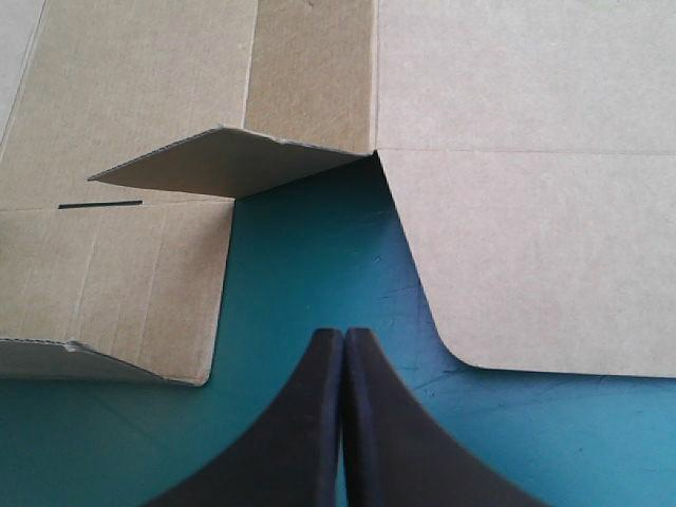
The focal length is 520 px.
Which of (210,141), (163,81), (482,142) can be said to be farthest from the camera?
(163,81)

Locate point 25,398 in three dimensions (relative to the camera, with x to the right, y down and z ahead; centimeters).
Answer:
(-17.4, 9.5, 29.5)

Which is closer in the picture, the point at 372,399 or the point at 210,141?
the point at 372,399

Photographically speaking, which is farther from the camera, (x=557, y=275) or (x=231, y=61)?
(x=231, y=61)

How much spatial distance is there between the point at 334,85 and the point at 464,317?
155 millimetres

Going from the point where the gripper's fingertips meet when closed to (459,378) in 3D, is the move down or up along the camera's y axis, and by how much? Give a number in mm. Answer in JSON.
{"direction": "down", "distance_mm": 36}

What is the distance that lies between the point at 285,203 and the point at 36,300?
0.16 m

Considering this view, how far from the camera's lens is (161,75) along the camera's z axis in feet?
1.16

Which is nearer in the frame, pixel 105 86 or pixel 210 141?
pixel 210 141

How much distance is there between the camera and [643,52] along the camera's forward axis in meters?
0.26

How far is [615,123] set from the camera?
0.830 feet

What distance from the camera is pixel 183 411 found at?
0.879ft

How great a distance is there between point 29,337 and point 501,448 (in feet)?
0.87

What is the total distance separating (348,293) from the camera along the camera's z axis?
266 mm

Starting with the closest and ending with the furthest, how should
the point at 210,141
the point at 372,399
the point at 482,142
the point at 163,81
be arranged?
the point at 372,399 < the point at 210,141 < the point at 482,142 < the point at 163,81

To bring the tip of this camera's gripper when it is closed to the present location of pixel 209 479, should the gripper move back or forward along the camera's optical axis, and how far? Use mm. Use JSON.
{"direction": "back", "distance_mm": 58}

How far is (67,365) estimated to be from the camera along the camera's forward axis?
9.33 inches

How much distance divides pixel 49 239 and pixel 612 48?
34.0 centimetres

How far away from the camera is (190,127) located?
330 mm

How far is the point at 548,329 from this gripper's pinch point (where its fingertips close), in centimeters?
13.4

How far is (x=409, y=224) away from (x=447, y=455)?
0.596 ft

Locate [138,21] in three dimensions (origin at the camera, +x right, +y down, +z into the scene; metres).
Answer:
(-0.142, -0.148, 0.377)

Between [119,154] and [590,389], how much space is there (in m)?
0.30

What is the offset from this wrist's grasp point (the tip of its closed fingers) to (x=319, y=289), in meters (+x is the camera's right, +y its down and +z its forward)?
(-0.010, 0.000, 0.148)

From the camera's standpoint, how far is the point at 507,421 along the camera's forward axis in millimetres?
227

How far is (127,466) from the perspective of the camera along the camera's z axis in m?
0.27

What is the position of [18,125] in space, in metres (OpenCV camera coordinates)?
(-0.225, -0.073, 0.373)
